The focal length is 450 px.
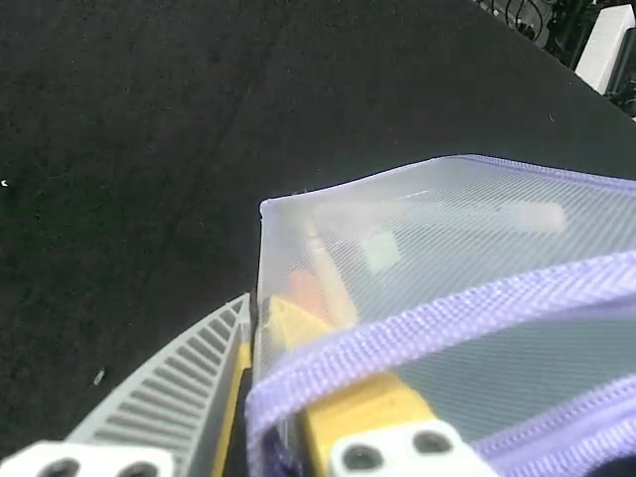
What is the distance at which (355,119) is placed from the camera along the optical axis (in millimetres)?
251

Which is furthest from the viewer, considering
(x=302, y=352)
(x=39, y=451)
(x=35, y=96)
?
(x=35, y=96)

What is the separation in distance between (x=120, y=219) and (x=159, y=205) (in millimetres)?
21

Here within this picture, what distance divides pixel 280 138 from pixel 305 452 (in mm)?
186

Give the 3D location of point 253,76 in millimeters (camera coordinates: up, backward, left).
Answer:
(83, -242, 29)

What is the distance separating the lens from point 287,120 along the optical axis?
246 millimetres

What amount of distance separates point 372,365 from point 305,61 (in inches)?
7.66

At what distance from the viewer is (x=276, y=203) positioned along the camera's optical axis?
0.807ft

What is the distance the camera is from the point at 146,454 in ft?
0.231

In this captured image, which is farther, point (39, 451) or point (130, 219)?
point (130, 219)

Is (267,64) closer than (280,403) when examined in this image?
No

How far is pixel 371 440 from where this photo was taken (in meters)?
0.075

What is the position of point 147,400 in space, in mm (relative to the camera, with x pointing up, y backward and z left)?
(-33, -88, 31)

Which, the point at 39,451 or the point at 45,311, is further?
the point at 45,311

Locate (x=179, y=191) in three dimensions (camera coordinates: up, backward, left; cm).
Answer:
(2.2, -24.0, 6.8)

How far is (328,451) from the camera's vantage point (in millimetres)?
77

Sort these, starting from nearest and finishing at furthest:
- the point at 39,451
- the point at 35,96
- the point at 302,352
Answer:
the point at 39,451 < the point at 302,352 < the point at 35,96

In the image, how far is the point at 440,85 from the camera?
0.255 metres

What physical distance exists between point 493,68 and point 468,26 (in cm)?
2.7

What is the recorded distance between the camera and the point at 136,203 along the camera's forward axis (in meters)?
0.237

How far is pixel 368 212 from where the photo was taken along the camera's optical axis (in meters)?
0.235

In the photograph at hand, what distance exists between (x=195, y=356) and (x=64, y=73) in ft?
0.629
